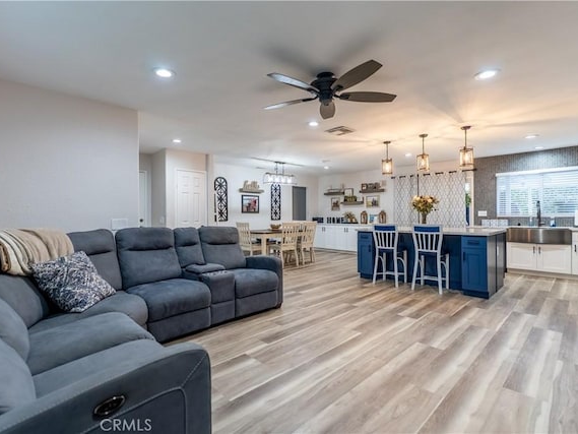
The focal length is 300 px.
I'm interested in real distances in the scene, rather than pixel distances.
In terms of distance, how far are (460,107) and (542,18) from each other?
1651 millimetres

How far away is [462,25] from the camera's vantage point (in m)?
2.05

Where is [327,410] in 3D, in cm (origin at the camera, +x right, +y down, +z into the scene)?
(23, 115, 178)

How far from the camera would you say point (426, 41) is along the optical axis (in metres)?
2.21

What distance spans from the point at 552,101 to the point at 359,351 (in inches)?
138

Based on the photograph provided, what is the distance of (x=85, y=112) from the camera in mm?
3319

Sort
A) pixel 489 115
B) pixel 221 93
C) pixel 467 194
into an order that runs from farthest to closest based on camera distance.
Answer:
pixel 467 194, pixel 489 115, pixel 221 93

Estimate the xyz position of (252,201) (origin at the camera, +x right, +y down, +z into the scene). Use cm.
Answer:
(-101, -42, 818)

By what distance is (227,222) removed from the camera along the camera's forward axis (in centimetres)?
759

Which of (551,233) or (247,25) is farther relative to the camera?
(551,233)

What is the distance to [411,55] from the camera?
2.41 meters

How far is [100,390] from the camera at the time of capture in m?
0.93

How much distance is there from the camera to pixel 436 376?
2144 mm

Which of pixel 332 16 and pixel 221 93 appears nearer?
pixel 332 16

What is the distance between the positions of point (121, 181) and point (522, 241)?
678cm

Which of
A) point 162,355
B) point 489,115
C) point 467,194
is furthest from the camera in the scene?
point 467,194

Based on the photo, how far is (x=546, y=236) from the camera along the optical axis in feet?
17.7

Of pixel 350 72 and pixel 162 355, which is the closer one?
pixel 162 355

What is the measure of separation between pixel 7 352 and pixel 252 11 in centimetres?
213

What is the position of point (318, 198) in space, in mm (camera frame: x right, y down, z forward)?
(993, -623, 10201)

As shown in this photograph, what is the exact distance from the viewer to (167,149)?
587 centimetres

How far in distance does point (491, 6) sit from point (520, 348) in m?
2.63

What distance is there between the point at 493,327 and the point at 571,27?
2.61 metres
